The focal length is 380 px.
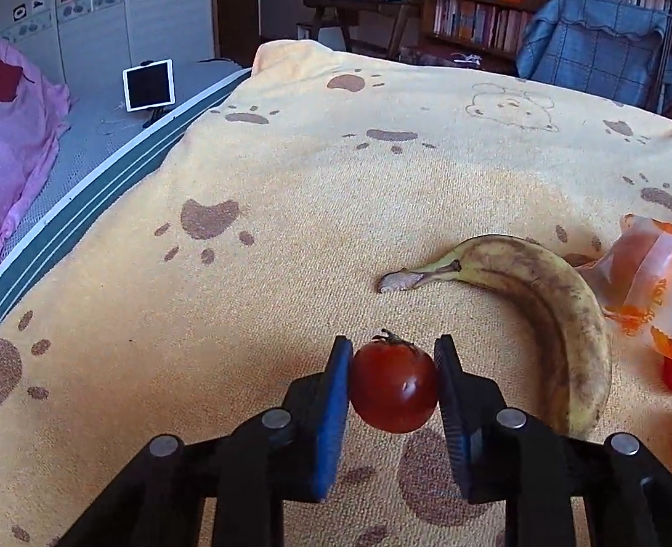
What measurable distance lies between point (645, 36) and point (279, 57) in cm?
114.2

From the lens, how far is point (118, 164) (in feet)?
1.032

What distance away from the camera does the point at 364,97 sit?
0.357 metres

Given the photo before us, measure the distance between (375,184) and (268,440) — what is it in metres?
0.194

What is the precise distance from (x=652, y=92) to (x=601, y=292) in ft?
3.934

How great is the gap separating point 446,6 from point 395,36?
1.108ft

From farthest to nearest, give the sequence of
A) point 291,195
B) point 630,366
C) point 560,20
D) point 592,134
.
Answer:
point 560,20 → point 592,134 → point 291,195 → point 630,366

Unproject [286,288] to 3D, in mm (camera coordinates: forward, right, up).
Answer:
(191, -25, -8)

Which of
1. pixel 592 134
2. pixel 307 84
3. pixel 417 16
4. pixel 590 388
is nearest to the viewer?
pixel 590 388

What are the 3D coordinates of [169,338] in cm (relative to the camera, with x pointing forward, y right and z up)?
(17.0, -8.2, -3.2)

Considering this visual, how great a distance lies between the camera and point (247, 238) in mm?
218

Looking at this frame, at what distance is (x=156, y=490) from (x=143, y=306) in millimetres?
144

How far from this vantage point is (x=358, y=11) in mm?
2593

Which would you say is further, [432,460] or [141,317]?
[141,317]

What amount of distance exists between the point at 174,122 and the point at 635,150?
506mm

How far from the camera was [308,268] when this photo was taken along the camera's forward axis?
19.9 cm

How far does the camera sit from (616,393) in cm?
13.4

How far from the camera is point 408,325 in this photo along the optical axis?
6.76 inches

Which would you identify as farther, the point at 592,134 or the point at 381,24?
the point at 381,24

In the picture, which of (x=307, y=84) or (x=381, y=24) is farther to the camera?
(x=381, y=24)

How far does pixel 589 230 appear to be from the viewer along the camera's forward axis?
8.20 inches

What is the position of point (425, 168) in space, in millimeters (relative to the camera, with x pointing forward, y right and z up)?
(246, 60, 71)

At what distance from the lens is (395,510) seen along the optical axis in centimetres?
11.5
